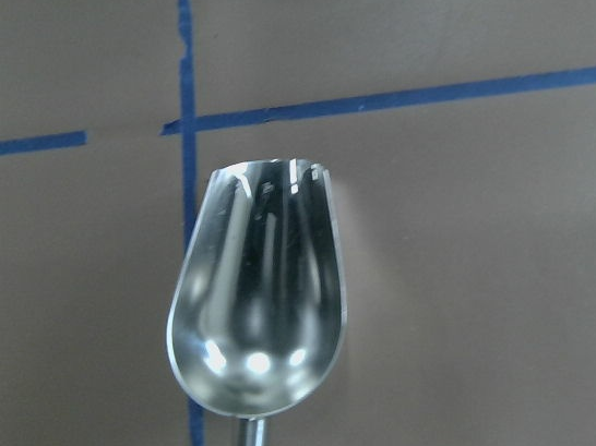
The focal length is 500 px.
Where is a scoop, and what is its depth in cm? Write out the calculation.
Location: (255, 322)
Edges: (230, 415), (302, 159)
Apparent size = sqrt((302 - 230)**2 + (415 - 159)**2) = 266 px
Actual size ~ 15.3 cm
Depth = focal length * actual size / apparent size = 500 * 15.3 / 266 = 28.8 cm
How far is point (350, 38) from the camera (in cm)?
32.2
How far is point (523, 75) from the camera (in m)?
0.306
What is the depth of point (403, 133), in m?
0.312
